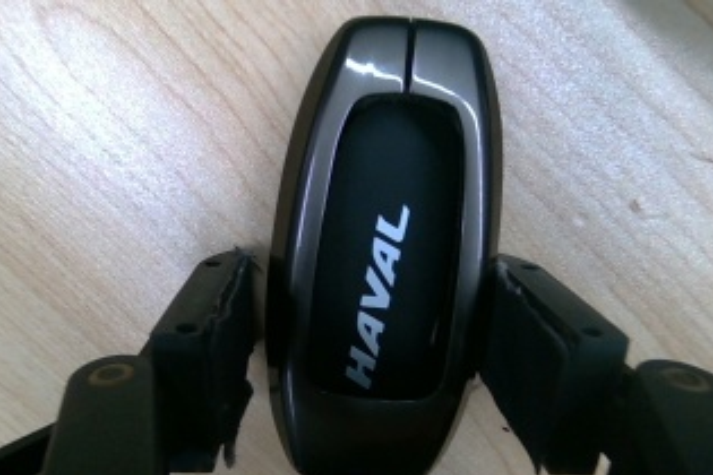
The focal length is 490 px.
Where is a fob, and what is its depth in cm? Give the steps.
Location: (388, 204)
Endpoints: (272, 239), (492, 265)
Size in pixels = √((492 − 272)² + (265 − 239)²) = 222 px
Real size ≈ 3.6 cm
Distance from the camera = focal length × real size ÷ size in pixels = 490 × 3.6 ÷ 222 = 7.9 cm
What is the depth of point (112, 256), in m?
0.106
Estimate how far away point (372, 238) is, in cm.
7.8
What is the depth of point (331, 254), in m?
0.079
